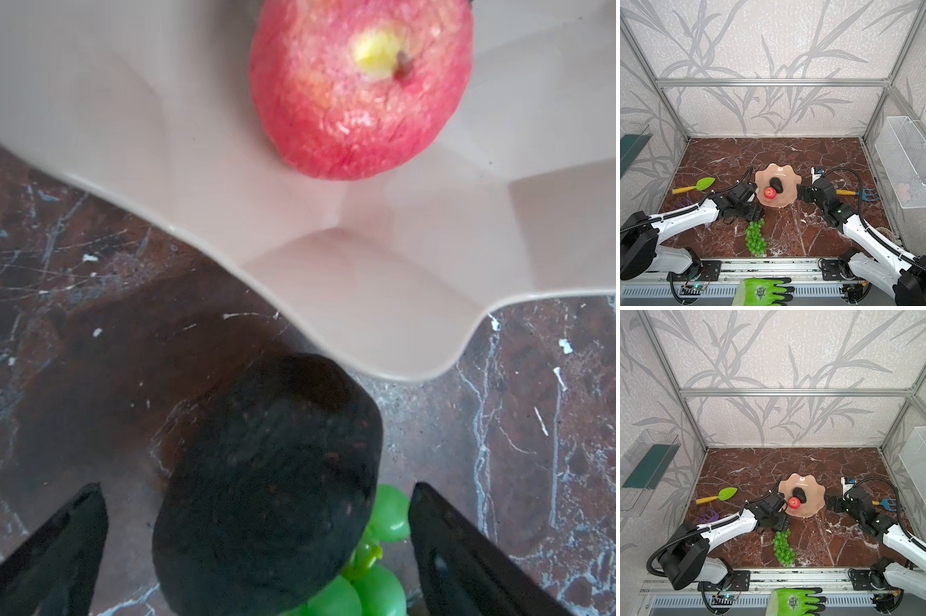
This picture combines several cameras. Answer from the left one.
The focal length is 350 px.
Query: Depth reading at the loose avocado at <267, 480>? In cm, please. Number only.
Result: 8.8
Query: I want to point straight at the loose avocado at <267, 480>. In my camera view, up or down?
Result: up
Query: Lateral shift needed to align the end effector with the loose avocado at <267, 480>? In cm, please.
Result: right by 0.3
